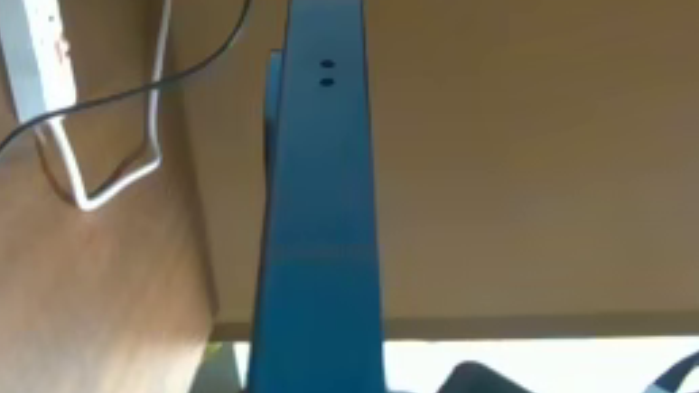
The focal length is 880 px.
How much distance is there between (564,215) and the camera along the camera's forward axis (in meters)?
1.032

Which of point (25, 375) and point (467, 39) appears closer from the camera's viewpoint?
point (25, 375)

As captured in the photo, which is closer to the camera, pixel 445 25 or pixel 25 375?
pixel 25 375

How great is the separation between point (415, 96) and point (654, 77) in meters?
0.260

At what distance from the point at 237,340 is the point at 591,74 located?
1.831 feet

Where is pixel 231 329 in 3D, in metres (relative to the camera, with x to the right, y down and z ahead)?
(-0.153, 0.170, 1.156)

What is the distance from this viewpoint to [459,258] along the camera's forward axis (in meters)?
1.072

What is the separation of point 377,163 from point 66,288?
1.445ft

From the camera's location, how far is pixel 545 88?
970 mm

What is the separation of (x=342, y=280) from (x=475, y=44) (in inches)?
35.41

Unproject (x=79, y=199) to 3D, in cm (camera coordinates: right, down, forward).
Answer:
(-21.6, 0.2, 70.4)

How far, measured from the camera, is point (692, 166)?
990 mm

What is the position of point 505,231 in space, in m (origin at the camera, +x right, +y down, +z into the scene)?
(0.184, 0.040, 1.049)

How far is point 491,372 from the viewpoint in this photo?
0.723 feet

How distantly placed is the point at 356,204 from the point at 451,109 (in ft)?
2.978

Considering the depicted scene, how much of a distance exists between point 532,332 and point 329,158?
1.033 metres

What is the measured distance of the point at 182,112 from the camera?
1030mm

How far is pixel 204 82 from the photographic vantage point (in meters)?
1.025

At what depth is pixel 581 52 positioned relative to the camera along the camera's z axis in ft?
3.116

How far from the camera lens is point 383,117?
3.304 feet
